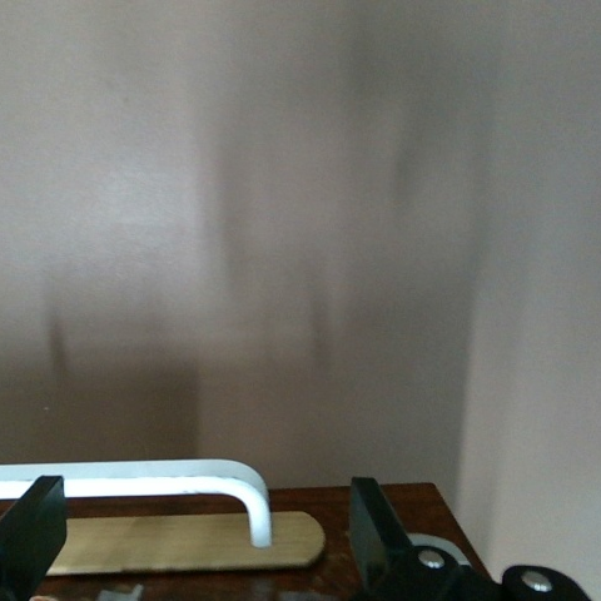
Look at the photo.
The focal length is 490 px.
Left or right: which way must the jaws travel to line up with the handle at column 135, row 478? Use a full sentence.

Relative to the end effector, the handle at column 135, row 478 falls on the left.

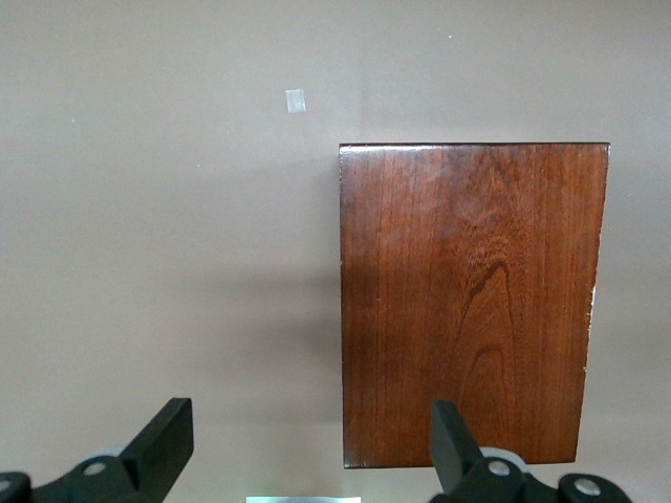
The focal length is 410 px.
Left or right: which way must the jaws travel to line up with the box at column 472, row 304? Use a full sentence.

Relative to the end effector, the box at column 472, row 304 falls on the right.

